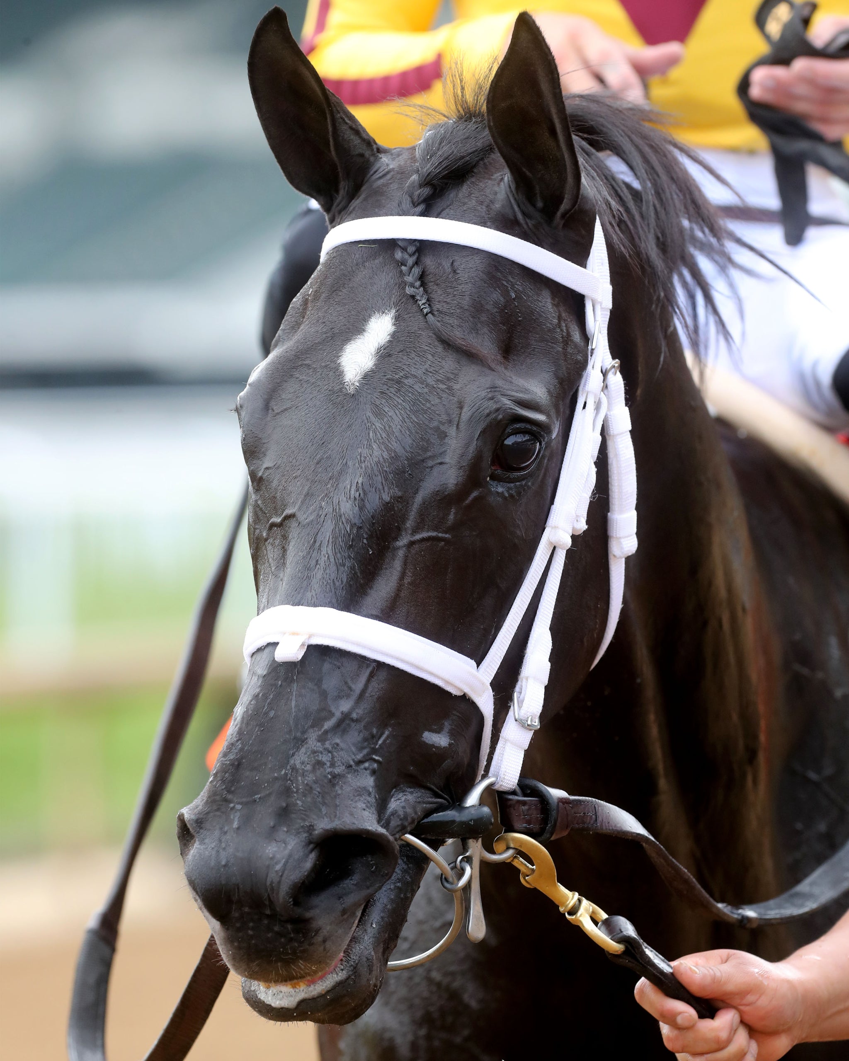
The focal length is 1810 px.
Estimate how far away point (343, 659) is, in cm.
121.8
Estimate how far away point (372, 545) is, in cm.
123.3
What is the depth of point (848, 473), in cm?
183.9
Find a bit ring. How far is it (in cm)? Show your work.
Location: (457, 909)
Edge pixels: (428, 960), (438, 854)
Size in the image = sqrt((438 - 428)^2 + (960 - 854)^2) = 106 px
Real size ≈ 7.5 cm
Distance from the camera = focal length * real size / size in the image = 1810 * 7.5 / 106 = 128.1 cm
